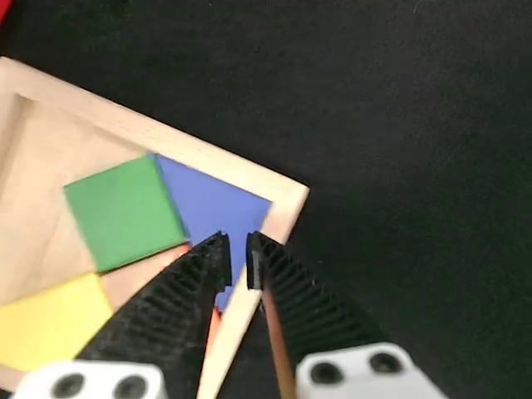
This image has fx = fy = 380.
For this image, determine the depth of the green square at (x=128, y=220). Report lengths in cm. about 14.3 cm
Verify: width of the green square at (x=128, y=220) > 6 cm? nope
